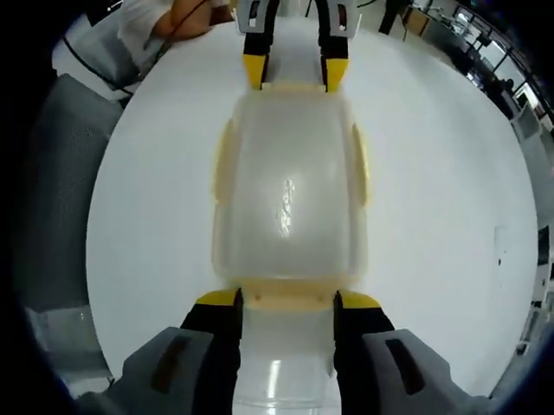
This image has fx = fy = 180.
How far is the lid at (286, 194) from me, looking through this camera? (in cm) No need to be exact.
Looks like 13 cm.
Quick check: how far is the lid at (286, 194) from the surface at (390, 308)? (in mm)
approx 128 mm
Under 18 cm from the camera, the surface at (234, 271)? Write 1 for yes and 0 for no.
1
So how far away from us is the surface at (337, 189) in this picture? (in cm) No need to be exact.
13 cm.
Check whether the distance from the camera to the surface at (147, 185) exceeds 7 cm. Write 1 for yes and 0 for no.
1
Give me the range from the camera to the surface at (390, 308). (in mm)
Approximately 117 mm.
